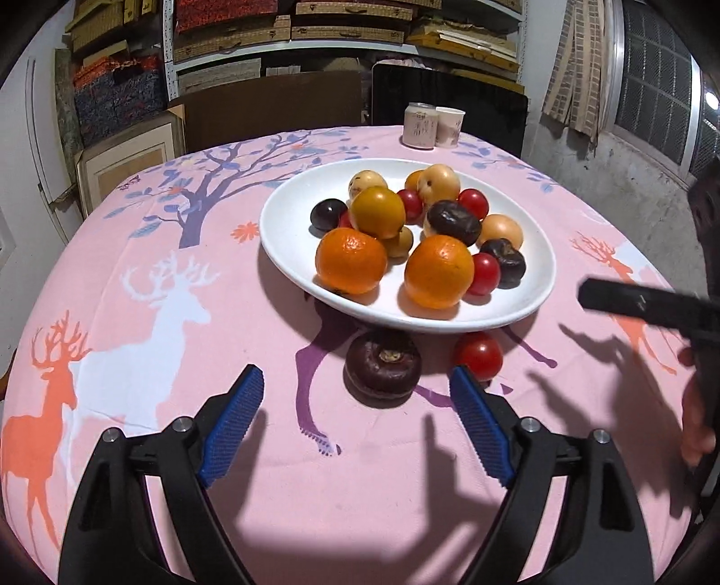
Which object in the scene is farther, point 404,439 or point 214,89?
point 214,89

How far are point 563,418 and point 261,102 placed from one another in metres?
1.368

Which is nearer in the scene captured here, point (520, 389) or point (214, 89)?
point (520, 389)

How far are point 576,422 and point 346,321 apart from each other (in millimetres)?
176

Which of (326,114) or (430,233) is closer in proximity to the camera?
(430,233)

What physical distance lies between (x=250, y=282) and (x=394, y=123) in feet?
4.069

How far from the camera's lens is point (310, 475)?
11.4cm

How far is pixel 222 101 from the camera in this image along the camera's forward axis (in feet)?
2.924

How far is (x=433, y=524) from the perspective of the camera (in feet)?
0.313

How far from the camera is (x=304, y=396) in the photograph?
0.145 m

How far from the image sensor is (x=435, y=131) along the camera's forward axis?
17.85 inches

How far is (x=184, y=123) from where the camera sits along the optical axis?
87.0 cm

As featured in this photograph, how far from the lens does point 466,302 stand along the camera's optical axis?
0.184 m

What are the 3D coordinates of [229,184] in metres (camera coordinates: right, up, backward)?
(-0.173, 0.153, -0.328)

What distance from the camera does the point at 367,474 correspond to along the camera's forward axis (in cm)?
11.6

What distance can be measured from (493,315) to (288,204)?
19.6 centimetres

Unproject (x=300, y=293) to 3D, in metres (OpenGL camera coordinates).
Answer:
(-0.040, 0.003, -0.198)

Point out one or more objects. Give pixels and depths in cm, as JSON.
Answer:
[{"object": "dark purple fruit", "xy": [383, 366], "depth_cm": 13.9}, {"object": "red tomato", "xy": [479, 355], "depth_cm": 13.9}, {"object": "white oval plate", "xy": [287, 215], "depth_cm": 23.3}]
